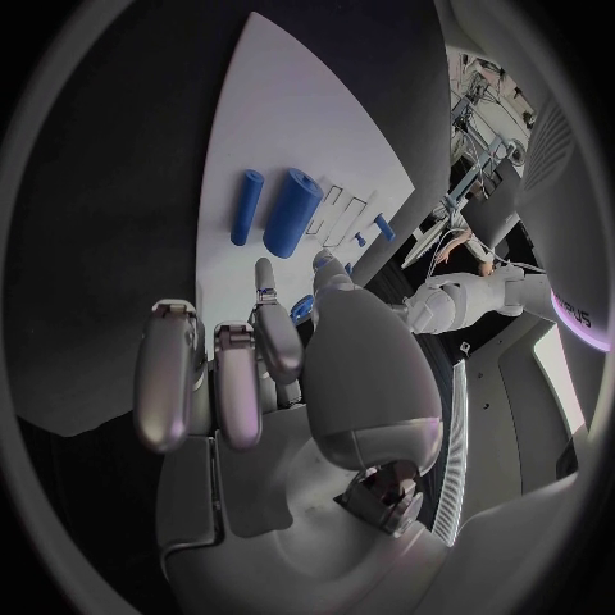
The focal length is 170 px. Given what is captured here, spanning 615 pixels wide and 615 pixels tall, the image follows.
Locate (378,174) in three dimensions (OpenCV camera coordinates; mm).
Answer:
(103, -144, 197)

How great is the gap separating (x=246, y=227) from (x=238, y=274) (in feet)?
0.237

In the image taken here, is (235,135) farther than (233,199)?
No

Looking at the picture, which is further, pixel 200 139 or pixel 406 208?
pixel 406 208

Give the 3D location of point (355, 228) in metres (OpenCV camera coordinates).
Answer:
(0.088, -0.104, 0.270)

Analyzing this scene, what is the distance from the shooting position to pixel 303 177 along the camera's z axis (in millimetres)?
121

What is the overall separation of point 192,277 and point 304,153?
0.135 m

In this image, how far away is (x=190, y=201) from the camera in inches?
3.86

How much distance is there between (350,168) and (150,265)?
20.7 centimetres

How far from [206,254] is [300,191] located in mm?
91

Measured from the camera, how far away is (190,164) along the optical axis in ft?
0.264

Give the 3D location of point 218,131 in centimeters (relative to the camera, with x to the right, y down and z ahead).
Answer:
(-4.9, -8.1, 7.3)

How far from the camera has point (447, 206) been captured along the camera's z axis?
0.980 metres

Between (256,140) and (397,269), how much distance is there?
9.435ft

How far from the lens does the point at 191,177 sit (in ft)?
0.285

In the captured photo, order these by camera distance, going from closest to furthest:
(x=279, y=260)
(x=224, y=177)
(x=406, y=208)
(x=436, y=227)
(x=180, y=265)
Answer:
(x=224, y=177)
(x=180, y=265)
(x=279, y=260)
(x=406, y=208)
(x=436, y=227)

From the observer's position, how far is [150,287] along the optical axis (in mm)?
120

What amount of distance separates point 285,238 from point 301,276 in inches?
6.08

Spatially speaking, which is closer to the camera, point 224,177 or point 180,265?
point 224,177

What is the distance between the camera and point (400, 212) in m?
0.361

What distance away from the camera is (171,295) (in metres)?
0.139

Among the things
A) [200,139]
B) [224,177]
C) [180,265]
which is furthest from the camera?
[180,265]

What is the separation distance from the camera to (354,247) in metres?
0.339
